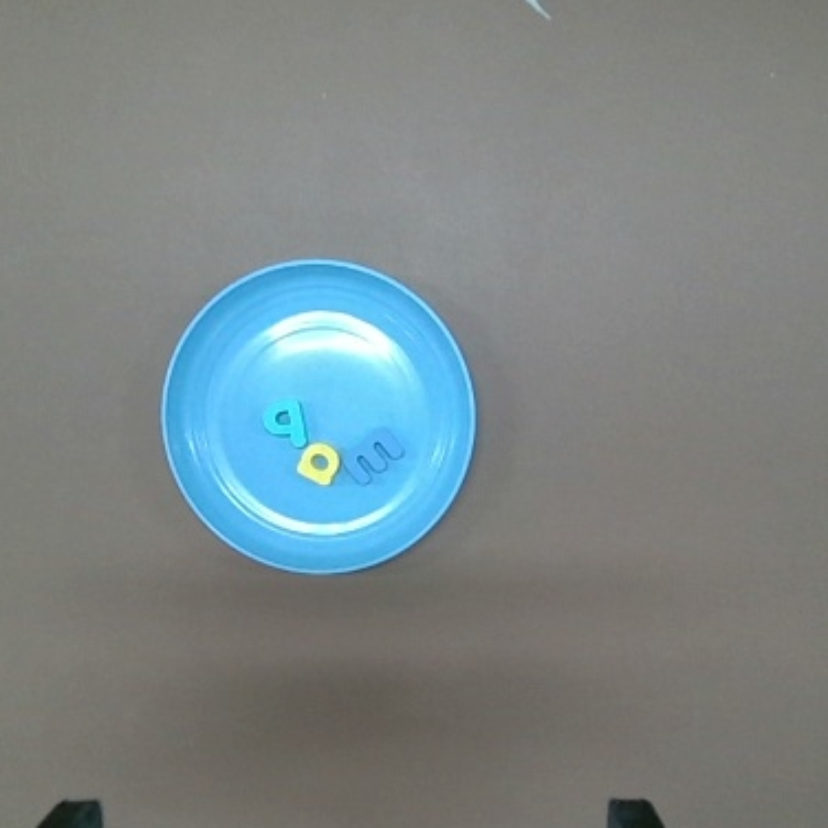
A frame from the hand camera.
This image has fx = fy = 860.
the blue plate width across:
197 mm.
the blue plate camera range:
555 mm.
